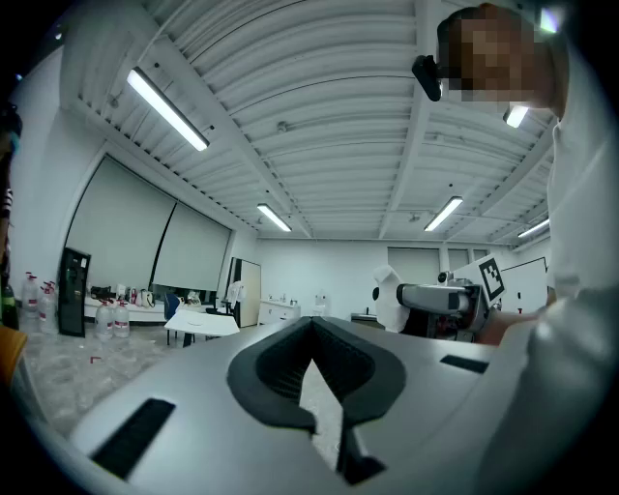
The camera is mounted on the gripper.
### Tell me the distance from the viewpoint to the point at x=211, y=188. Measure in m. A rough figure will do.
2.7

### Tell me the distance from the viewpoint to the point at x=196, y=137. Measure in m. A rough figure will do.
1.1

### Tell me the distance from the viewpoint to the point at x=356, y=294. Measure in m. A rough figure will do.
3.7

